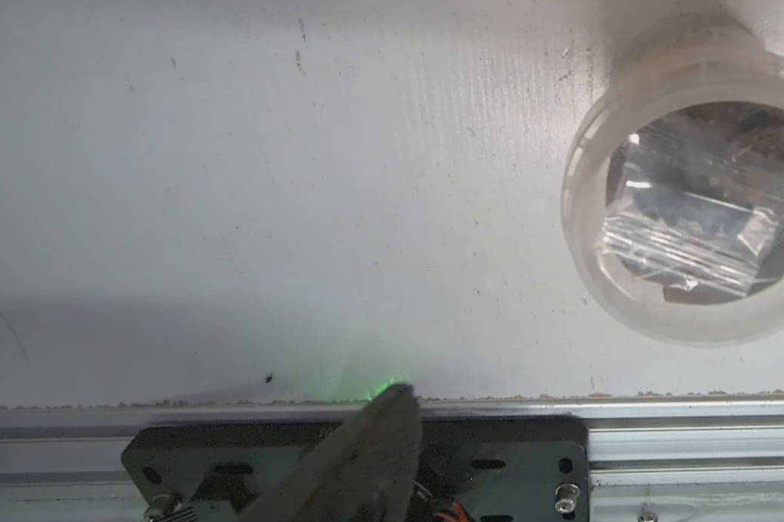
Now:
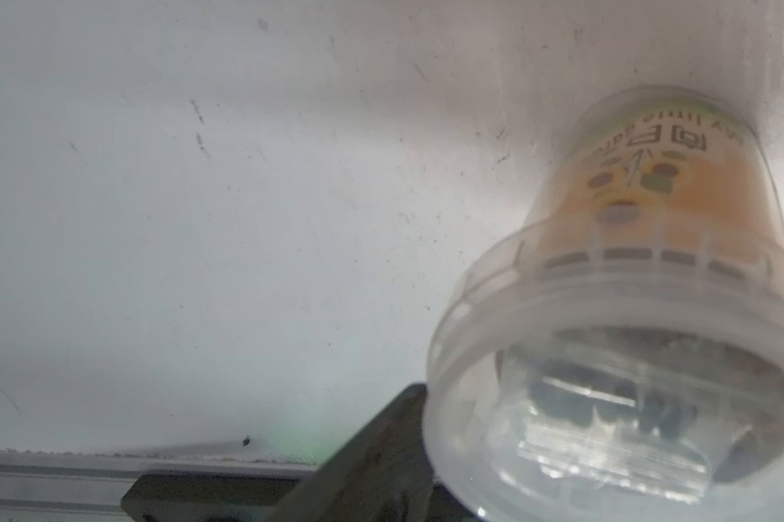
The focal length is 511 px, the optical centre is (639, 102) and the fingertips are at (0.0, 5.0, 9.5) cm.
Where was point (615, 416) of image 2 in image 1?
[693, 215]
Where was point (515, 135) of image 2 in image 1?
[577, 55]
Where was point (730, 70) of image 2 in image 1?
[750, 4]
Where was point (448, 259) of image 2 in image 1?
[503, 172]
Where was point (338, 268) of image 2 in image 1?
[400, 184]
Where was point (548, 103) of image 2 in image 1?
[607, 27]
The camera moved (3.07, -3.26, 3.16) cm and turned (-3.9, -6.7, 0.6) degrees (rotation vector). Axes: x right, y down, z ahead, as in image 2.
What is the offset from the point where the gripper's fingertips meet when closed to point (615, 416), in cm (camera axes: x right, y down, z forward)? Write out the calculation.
Same point in image 1: (693, 215)
Lens distortion: small
With the camera's turn undone = (693, 215) rotated by (3.9, 6.7, -0.6) degrees = (754, 180)
Parallax in y = 180 - 416 = -236 px
Pixels from centre = 180 - 102 = 78 px
Depth = (focal length * move down - pixels from centre * move ahead) / parallax = (511 * (-3.26) - 78 * 3.16) / (-236) = (-1665.86 - 246.48) / (-236) = -1912.34 / (-236) = 8.1 cm
Right of the camera ≈ -0.4 cm
Down from the camera ≈ 4.7 cm
From the fingertips = (right, down, depth) - fingertips = (-0.4, 4.7, 8.1) - (0.0, 5.0, 9.5) = (-0.4, -0.3, -1.4) cm
If I closed now, would that point be between the fingertips? yes
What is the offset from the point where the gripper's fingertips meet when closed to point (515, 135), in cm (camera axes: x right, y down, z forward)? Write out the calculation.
Same point in image 1: (577, 55)
Lens distortion: small
With the camera's turn undone = (577, 55) rotated by (3.9, 6.7, -0.6) degrees = (636, 20)
Parallax in x = 636 - 515 = 121 px
Pixels from centre = 636 - 639 = -3 px
Depth = (focal length * move right - pixels from centre * move ahead) / parallax = (511 * 3.07 - (-3) * 3.16) / 121 = (1568.77 - (-9.48)) / 121 = 1578.25 / 121 = 13.0 cm
Right of the camera = (x - centre x) * depth / focal length = (515 - 639) * 13.0 / 511 = -3.2 cm
Down from the camera = (y - centre y) * depth / focal length = (135 - 102) * 13.0 / 511 = 0.8 cm
From the fingertips = (right, down, depth) - fingertips = (-3.2, 0.8, 13.0) - (0.0, 5.0, 9.5) = (-3.2, -4.2, 3.5) cm
If I closed now, would that point be between the fingertips? no
